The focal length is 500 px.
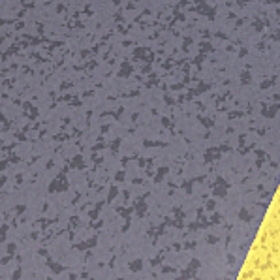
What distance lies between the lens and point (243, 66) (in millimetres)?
273

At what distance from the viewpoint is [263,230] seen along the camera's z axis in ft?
0.65

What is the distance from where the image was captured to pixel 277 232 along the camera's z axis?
0.20 metres

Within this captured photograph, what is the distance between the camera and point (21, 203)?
279mm

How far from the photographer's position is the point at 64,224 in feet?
0.88
